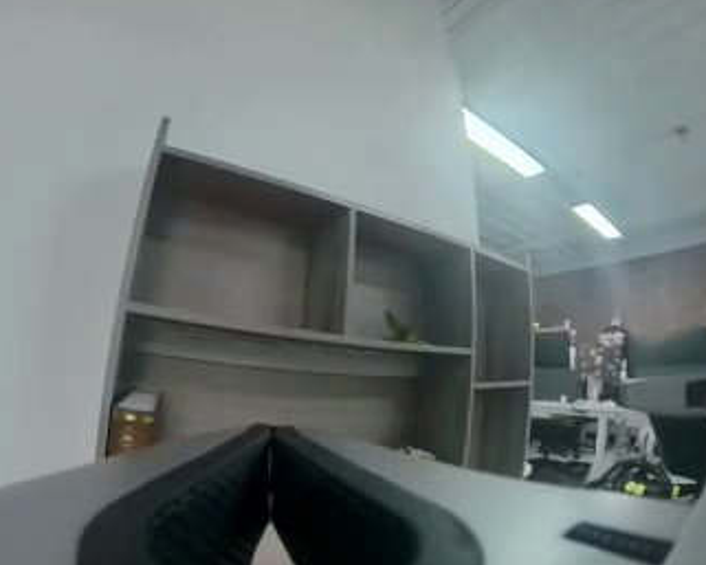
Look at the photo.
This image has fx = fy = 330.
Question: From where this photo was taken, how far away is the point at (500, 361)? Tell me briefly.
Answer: Approximately 85.5 cm.

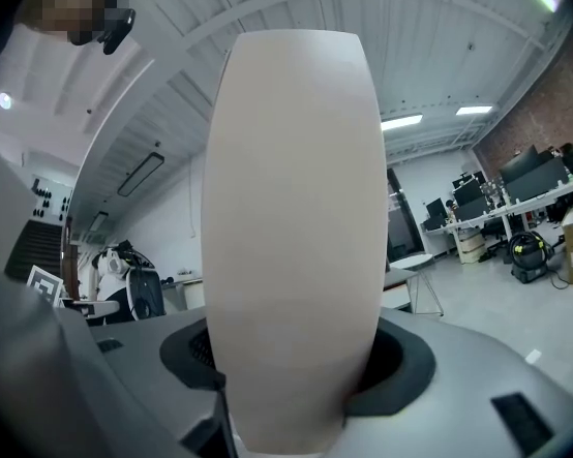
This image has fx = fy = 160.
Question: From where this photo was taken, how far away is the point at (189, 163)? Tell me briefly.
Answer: Approximately 210.5 cm.

